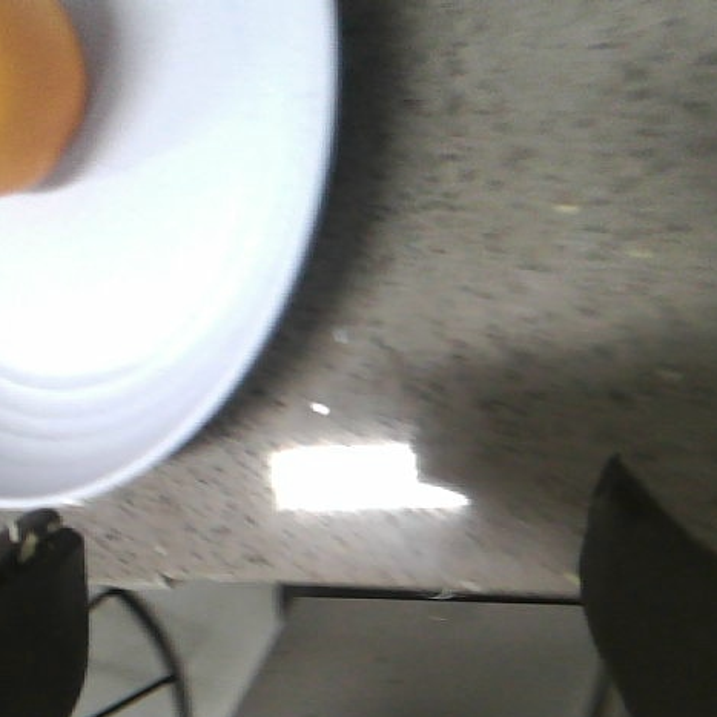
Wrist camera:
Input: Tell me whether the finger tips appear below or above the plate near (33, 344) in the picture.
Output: Below.
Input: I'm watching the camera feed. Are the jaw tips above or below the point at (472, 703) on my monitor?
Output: Above.
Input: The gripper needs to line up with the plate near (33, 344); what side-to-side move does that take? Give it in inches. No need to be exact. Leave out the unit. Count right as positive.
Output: -4
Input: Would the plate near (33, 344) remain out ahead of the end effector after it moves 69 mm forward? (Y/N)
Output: Y.
